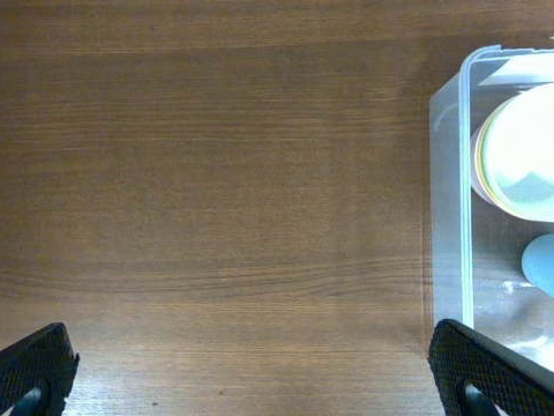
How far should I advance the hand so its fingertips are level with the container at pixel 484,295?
Approximately 24.6 centimetres
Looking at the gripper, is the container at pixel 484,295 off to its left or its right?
Right
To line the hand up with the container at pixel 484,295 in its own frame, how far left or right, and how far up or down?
Right by 24.3 centimetres and down by 18.6 centimetres
